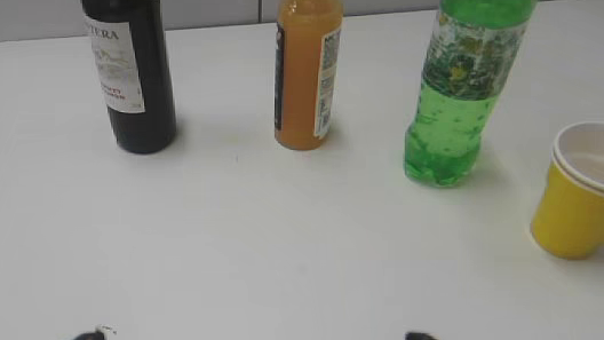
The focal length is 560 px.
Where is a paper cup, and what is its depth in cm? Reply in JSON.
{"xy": [570, 203], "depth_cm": 38.0}
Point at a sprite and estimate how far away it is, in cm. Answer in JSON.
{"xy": [461, 80], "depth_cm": 38.2}
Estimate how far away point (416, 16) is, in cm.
68.1
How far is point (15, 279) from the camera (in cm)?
41.9
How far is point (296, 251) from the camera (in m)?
0.433
